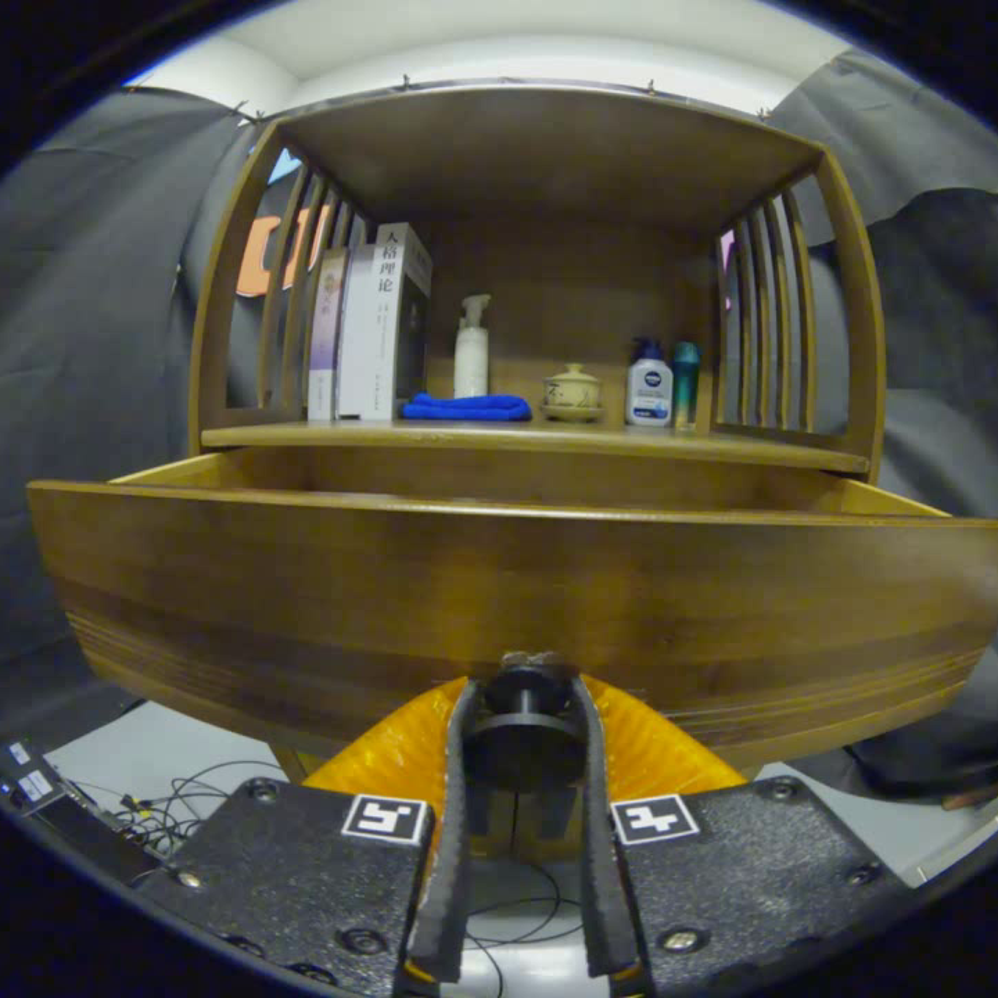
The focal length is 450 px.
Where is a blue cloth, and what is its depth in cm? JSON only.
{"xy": [492, 406], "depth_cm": 47.1}
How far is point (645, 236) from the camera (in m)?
0.54
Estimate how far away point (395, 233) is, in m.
0.39
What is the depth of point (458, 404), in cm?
46.9
